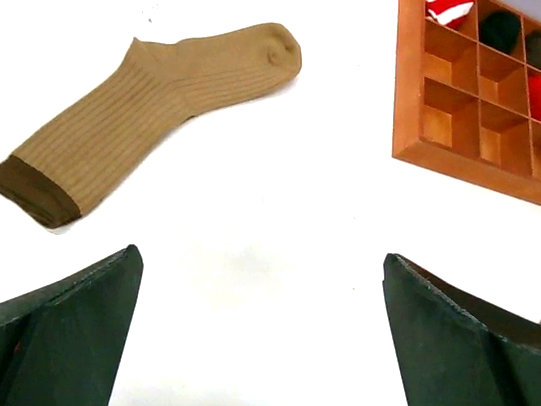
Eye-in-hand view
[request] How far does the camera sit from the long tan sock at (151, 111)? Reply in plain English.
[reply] Somewhere near 0.389 m.
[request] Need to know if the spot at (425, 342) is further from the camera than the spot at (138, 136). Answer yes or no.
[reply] no
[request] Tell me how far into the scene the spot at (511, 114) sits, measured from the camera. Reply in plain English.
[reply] It's 0.520 m away.
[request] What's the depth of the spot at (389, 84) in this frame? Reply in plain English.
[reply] The depth is 0.520 m.
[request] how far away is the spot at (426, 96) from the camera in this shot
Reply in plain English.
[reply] I'd say 0.516 m.
